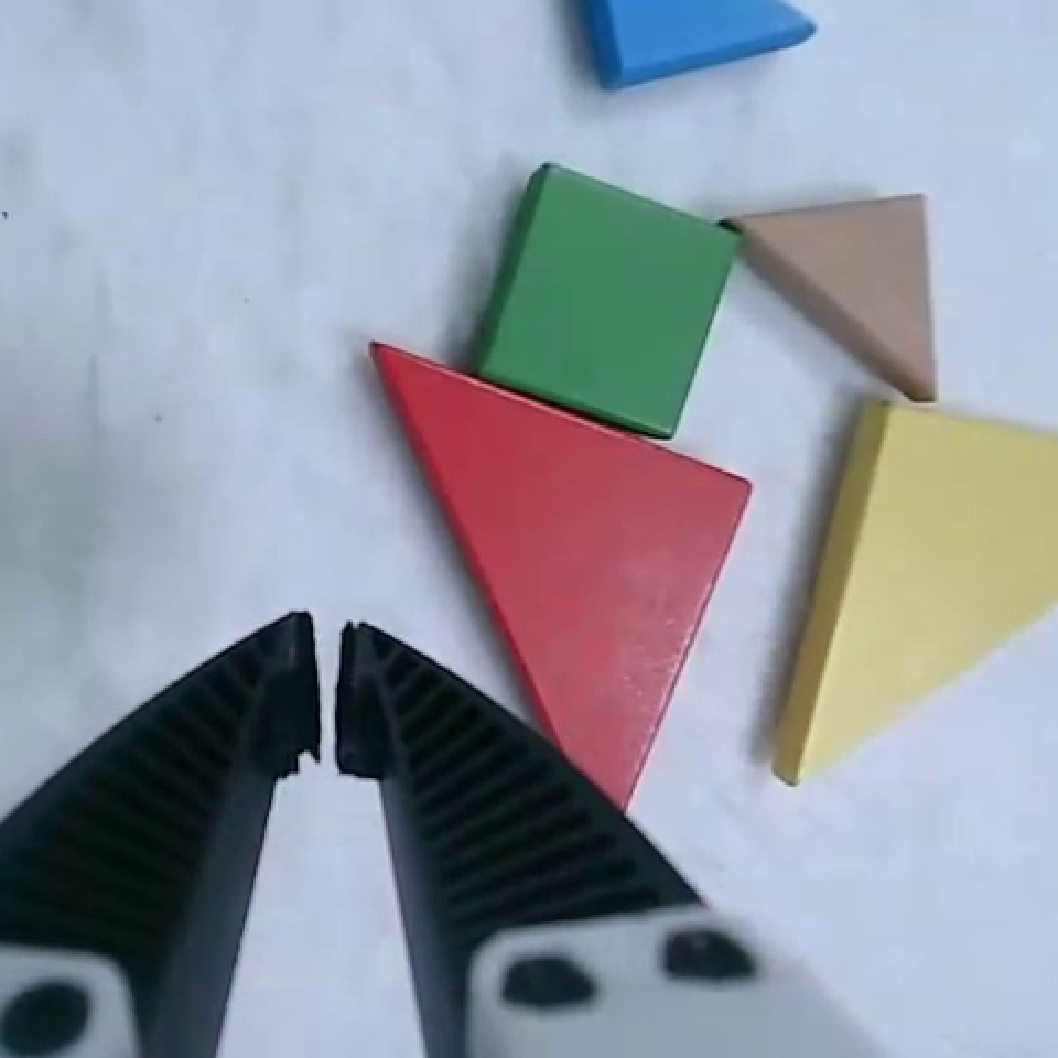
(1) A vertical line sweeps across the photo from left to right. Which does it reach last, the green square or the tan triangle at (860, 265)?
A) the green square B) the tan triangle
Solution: B
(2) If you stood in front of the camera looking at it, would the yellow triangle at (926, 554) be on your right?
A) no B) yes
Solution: A
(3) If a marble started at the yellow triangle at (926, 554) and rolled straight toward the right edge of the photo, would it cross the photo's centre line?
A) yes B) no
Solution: B
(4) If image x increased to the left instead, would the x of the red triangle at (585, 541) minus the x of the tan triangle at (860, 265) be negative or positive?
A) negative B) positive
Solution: B
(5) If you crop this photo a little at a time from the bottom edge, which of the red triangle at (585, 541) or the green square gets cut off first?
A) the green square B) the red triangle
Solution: B
